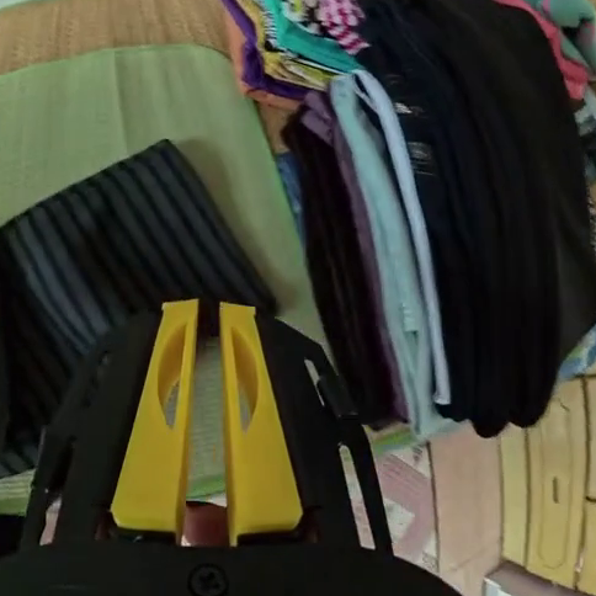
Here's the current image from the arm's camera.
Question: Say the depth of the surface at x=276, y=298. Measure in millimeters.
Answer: Roughly 374 mm

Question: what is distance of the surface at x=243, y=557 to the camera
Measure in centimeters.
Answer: Roughly 4.6 cm

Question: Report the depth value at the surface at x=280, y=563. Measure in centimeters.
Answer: Roughly 4.6 cm

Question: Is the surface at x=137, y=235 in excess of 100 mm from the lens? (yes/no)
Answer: Yes

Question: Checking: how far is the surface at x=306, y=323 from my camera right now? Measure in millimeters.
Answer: Roughly 360 mm

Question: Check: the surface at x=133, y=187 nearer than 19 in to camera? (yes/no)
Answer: Yes

